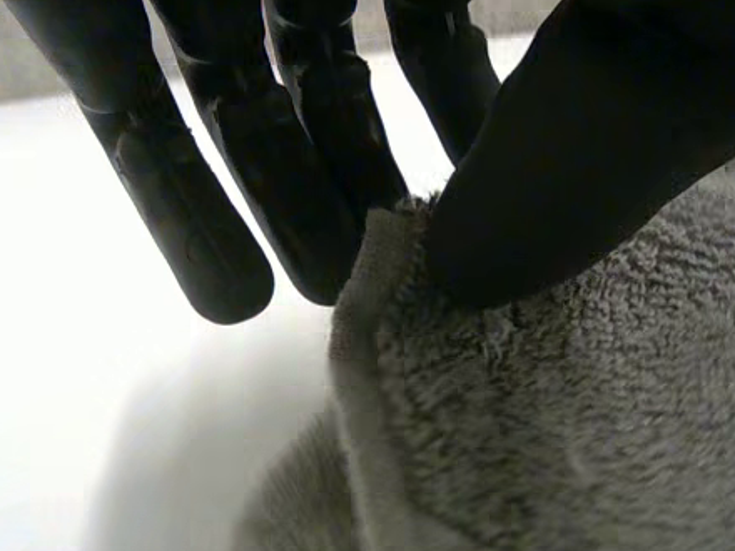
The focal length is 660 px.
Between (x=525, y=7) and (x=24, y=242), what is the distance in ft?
1.677

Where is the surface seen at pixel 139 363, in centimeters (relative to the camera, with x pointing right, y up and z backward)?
(-10.9, -4.2, -31.8)

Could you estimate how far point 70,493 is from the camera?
26.8 centimetres

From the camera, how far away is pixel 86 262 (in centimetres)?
38.3

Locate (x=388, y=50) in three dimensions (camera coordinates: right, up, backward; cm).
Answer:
(2.2, 22.2, -66.1)

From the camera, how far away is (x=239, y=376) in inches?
12.29

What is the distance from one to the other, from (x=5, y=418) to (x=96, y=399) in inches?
1.56

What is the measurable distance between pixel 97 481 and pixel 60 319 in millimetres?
107

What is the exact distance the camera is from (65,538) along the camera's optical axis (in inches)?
9.98

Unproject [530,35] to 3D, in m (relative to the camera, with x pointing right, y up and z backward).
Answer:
(0.166, 0.243, -0.668)

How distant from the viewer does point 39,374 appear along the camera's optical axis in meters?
0.317

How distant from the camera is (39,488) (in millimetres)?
271

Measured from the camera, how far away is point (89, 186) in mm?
464

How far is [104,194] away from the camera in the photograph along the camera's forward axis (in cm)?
45.1

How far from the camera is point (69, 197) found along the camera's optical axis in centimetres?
45.1
